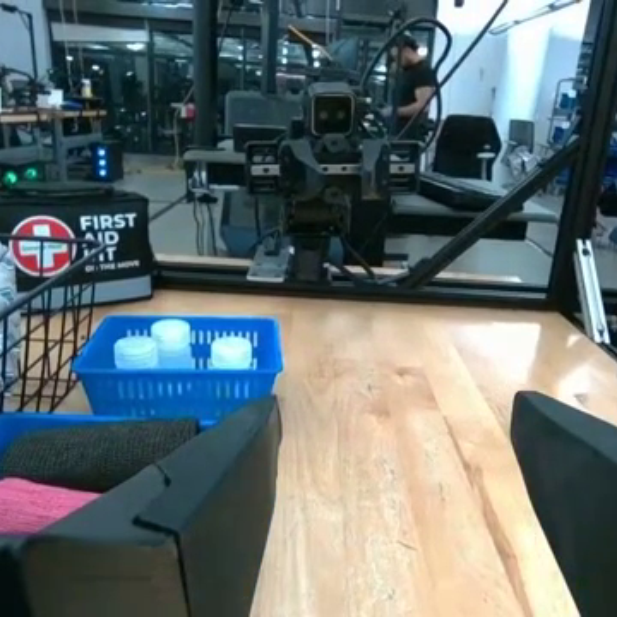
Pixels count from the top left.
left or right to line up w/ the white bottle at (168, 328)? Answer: The answer is left.
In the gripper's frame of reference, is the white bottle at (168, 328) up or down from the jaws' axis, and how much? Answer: Move the gripper 4.3 inches down.
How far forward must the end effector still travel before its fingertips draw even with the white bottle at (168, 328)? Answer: 12.8 inches or so.
